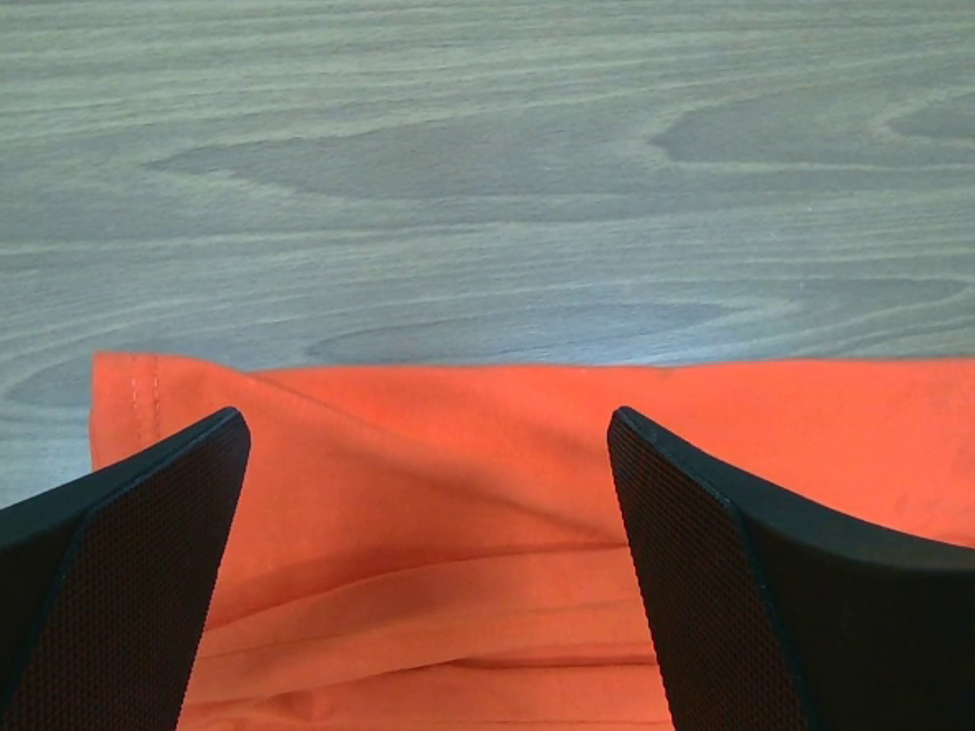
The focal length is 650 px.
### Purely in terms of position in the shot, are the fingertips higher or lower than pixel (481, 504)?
higher

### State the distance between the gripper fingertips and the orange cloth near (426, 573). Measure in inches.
2.9

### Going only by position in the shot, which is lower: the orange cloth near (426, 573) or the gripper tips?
the orange cloth near (426, 573)

